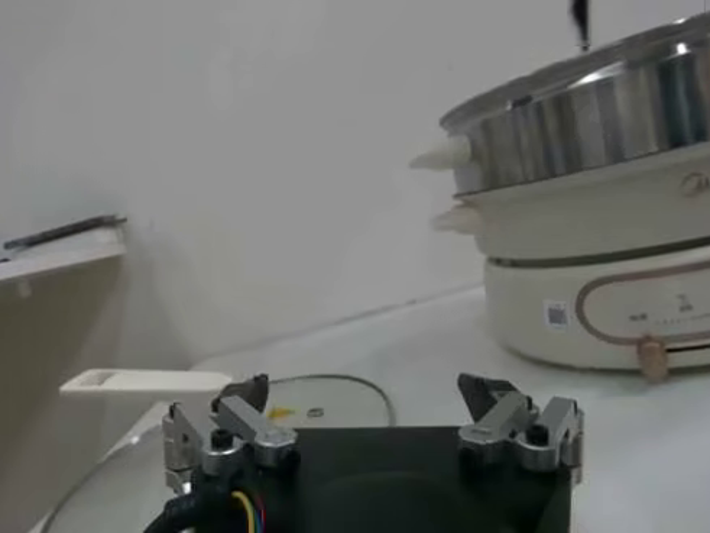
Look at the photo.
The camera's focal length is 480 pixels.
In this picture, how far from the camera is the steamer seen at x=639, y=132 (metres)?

about 0.300 m

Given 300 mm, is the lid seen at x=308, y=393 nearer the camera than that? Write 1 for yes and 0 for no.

0

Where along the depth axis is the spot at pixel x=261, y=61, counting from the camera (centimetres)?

about 72.2 cm

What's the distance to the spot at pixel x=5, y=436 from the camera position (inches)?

about 32.5 in

